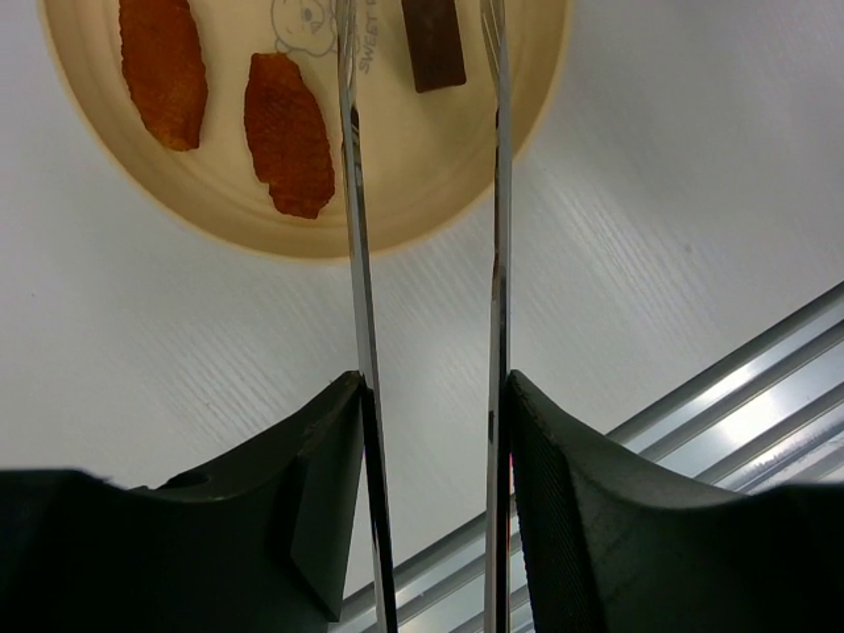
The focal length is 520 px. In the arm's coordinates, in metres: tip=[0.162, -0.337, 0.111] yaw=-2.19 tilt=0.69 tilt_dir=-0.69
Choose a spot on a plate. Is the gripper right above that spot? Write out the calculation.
Plate: at (435, 172)
Spot straight below the gripper: (423, 321)
Gap right in the image ≈ 0.006 m
Gap up in the image ≈ 0.067 m
Image right, in the arm's axes = (cos(yaw), sin(yaw)) = (cos(-2.19), sin(-2.19)) = (-0.580, -0.814)
Image up, in the arm's axes = (-sin(yaw), cos(yaw)) = (0.814, -0.580)
Move = gap right × image right + gap up × image up = 0.006 × (-0.580, -0.814) + 0.067 × (0.814, -0.580) = (0.051, -0.044) m
New position = tip + move = (0.162, -0.337) + (0.051, -0.044) = (0.213, -0.381) m
Length of the move = √(0.051² + (-0.044)²) = 0.067 m
Lined up (within 0.02 m)? 0.067 ≥ 0.02, so no
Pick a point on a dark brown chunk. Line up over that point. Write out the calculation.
Dark brown chunk: at (434, 48)
Spot straight below the gripper: (423, 321)
Gap right in the image ≈ 0.005 m
Gap up in the image ≈ 0.113 m
Image right, in the arm's axes = (cos(yaw), sin(yaw)) = (cos(-2.19), sin(-2.19)) = (-0.580, -0.814)
Image up, in the arm's axes = (-sin(yaw), cos(yaw)) = (0.814, -0.580)
Move = gap right × image right + gap up × image up = 0.005 × (-0.580, -0.814) + 0.113 × (0.814, -0.580) = (0.089, -0.070) m
New position = tip + move = (0.162, -0.337) + (0.089, -0.070) = (0.251, -0.407) m
Length of the move = √(0.089² + (-0.070)²) = 0.113 m
Lined up already (within 0.02 m)? 0.113 ≥ 0.02, so no
